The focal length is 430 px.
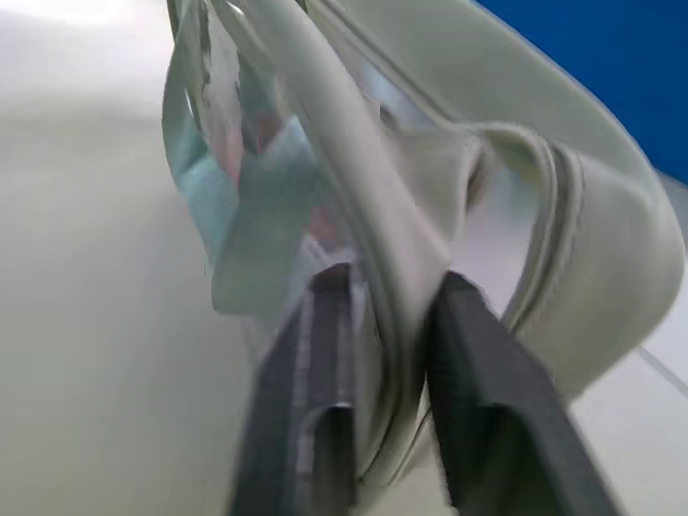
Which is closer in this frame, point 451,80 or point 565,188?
point 565,188

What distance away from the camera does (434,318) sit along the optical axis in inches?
2.99

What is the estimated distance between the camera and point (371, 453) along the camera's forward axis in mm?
83

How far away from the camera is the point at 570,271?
0.087 metres

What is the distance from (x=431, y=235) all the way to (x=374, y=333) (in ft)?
0.070

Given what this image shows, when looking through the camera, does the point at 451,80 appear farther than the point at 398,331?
Yes

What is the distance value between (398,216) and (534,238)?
28mm

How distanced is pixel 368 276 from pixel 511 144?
43mm

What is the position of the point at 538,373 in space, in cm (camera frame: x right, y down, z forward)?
(2.9, 1.7, 6.4)

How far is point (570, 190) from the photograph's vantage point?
8.5 centimetres

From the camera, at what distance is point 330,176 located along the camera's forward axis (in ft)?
0.283

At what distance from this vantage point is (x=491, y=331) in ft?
0.220

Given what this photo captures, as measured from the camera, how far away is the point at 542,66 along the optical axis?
11.1 cm

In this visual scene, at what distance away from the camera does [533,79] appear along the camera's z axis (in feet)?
0.360

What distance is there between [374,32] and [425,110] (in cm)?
3.7

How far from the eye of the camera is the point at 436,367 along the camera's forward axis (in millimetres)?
73

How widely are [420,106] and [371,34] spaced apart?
0.034 m

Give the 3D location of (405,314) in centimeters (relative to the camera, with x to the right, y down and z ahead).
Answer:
(1.1, 1.0, 7.5)

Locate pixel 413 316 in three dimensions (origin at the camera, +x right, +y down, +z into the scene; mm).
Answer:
(12, 10, 76)
